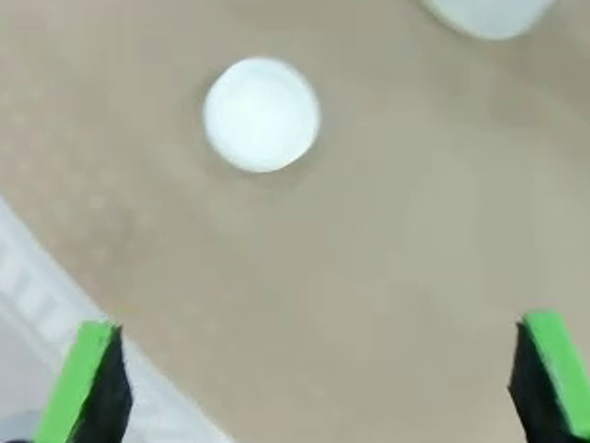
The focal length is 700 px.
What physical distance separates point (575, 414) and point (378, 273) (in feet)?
0.76

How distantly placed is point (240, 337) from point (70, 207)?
9.1cm

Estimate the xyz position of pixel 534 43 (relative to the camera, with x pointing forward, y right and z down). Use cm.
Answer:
(42.6, 15.6, -11.3)

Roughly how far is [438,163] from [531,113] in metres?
0.09

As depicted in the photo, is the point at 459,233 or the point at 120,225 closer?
the point at 120,225

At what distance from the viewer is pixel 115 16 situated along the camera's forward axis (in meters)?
0.31

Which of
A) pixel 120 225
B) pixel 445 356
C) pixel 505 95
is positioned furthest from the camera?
pixel 505 95

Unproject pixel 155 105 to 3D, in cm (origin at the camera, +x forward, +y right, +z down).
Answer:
(30.6, -6.3, -5.1)

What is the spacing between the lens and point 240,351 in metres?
0.30

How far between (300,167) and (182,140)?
0.06 m

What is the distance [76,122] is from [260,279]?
0.345 ft

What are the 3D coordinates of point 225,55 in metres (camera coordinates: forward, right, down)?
(0.328, -0.034, -0.079)

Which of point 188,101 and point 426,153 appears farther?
point 426,153

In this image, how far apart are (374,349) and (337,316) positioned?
24 mm

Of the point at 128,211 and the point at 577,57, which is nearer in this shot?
the point at 128,211

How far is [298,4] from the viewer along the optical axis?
0.35 metres

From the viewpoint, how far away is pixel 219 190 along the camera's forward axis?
0.31 meters

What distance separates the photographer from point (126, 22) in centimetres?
30.8

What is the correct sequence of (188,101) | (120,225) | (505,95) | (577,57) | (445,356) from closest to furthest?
(120,225), (188,101), (445,356), (505,95), (577,57)

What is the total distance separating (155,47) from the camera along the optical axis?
312mm

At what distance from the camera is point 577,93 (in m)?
0.43

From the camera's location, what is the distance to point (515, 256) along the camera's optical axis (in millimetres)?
377

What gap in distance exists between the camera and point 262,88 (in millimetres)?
321
